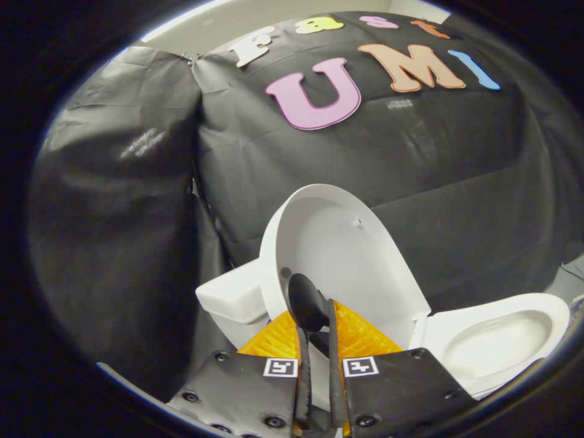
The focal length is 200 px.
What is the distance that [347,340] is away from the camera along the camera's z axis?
86 mm

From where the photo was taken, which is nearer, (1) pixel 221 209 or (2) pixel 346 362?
(2) pixel 346 362

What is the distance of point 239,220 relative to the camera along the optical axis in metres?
0.696

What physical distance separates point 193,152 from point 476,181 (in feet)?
3.221

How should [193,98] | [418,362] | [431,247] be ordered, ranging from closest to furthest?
[418,362] → [431,247] → [193,98]

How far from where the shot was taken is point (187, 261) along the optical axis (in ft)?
1.716

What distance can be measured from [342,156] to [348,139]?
0.066 meters

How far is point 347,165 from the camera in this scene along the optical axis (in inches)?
21.89

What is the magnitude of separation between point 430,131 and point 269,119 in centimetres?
53.2

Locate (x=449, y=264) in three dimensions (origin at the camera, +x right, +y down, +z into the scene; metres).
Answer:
(0.484, 0.161, 0.464)

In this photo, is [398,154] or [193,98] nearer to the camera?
[398,154]

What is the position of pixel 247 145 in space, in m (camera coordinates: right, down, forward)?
(-0.164, -0.296, 0.654)

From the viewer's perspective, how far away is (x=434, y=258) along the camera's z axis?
0.483 meters

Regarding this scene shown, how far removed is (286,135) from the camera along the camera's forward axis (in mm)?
609

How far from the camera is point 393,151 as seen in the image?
0.497m

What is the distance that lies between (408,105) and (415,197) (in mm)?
340

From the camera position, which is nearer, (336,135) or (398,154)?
(398,154)

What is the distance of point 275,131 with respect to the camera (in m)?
0.619

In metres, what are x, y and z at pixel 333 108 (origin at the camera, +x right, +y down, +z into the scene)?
(0.116, -0.405, 0.533)

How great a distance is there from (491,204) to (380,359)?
681 mm

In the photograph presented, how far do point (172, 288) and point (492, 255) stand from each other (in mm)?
982

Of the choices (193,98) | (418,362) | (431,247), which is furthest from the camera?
(193,98)

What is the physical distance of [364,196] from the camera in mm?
549
